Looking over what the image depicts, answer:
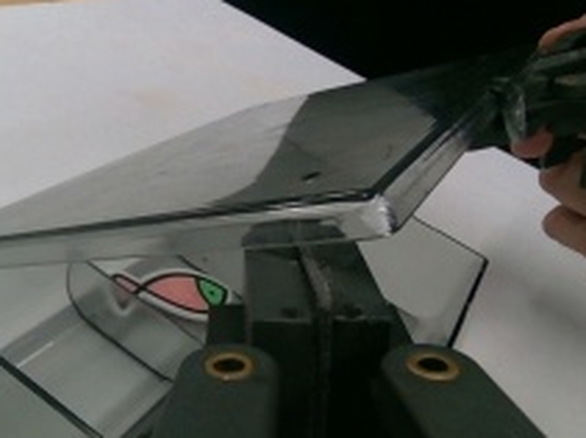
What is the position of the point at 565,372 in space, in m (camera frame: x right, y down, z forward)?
(0.131, 0.075, 0.302)

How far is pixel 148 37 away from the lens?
1.502ft

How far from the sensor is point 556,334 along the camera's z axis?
330 mm

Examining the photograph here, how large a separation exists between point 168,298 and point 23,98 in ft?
0.553

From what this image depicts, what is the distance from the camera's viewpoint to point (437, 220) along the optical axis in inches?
15.22

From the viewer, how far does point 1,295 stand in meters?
0.204

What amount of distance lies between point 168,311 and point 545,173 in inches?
7.77

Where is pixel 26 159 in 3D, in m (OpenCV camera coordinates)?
(-0.126, -0.028, 0.275)

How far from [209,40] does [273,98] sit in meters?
0.096

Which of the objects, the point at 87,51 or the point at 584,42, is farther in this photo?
the point at 87,51

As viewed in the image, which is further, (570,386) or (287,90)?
(287,90)

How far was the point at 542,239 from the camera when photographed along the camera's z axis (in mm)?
424

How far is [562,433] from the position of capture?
263mm

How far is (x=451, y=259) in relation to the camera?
0.876 feet

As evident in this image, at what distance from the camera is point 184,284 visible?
0.232m

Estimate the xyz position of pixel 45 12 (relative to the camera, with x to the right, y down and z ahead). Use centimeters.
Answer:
(-17.6, -14.7, 42.3)

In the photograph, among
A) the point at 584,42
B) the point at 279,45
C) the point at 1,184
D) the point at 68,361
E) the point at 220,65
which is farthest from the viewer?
the point at 279,45

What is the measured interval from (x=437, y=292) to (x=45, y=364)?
16.9 cm

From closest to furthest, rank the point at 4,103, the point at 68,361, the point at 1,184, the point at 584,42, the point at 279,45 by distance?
the point at 68,361 → the point at 1,184 → the point at 584,42 → the point at 4,103 → the point at 279,45

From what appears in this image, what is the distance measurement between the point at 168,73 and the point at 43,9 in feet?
0.347

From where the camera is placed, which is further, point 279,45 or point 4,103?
point 279,45

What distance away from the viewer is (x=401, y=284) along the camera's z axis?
0.281 m

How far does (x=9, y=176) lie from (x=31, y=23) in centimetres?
18.6
